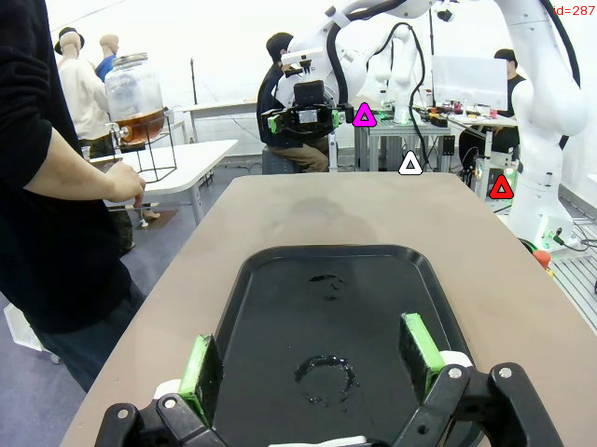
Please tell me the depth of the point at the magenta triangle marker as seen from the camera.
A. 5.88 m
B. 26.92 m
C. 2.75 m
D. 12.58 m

C. 2.75 m

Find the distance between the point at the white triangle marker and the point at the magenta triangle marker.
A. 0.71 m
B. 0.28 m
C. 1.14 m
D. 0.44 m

A. 0.71 m

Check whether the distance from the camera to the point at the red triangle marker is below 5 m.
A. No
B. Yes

B. Yes

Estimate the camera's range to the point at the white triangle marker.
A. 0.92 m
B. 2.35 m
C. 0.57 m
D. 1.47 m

B. 2.35 m

